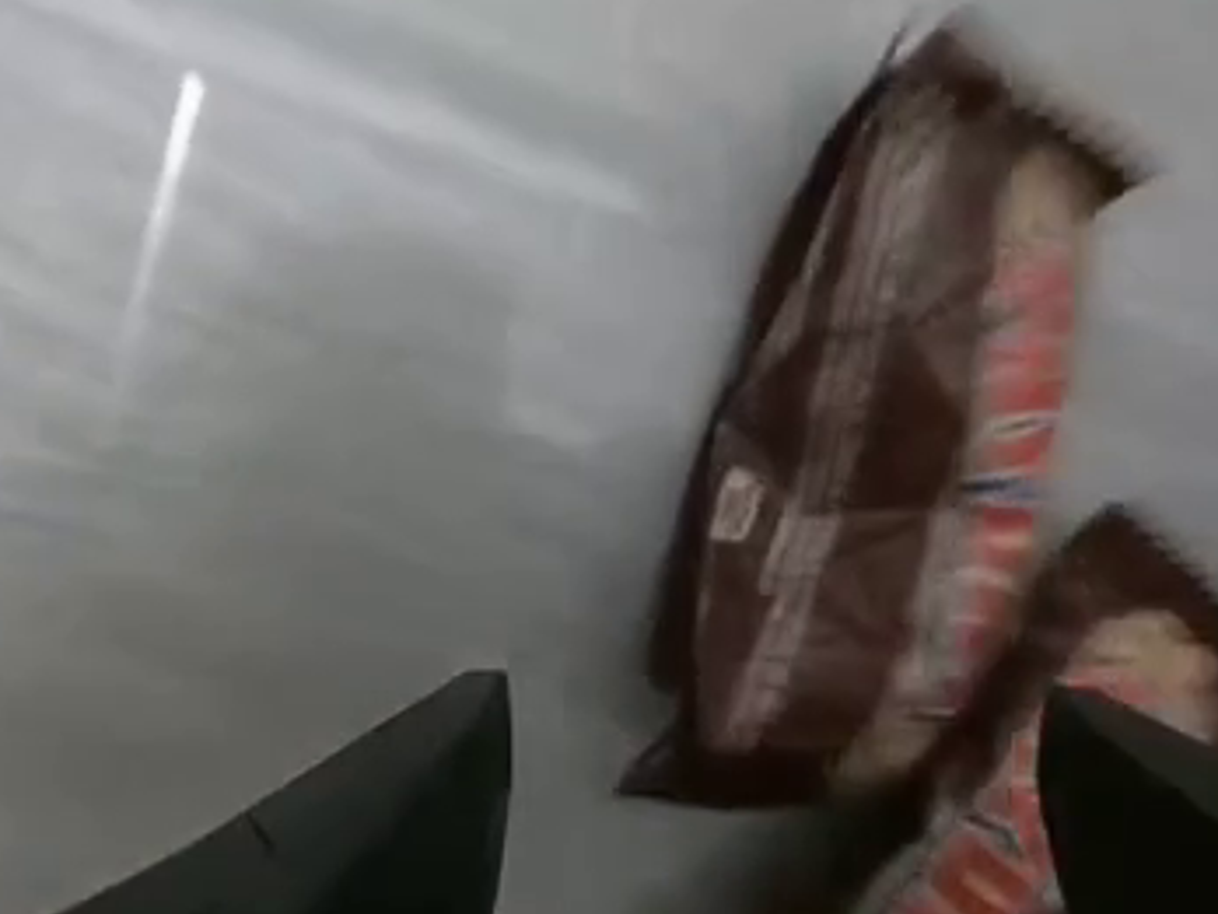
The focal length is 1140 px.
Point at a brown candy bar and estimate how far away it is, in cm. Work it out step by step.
Position in the image: (866, 520)
Endpoints: (790, 801), (991, 64)
Size in the image = sqrt((991 - 790)^2 + (801 - 64)^2) = 764 px
Actual size ≈ 8.9 cm
Distance = focal length * actual size / size in the image = 1140 * 8.9 / 764 = 13.3 cm
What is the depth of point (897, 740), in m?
0.138
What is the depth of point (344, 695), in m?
0.137
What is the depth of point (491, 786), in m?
0.096
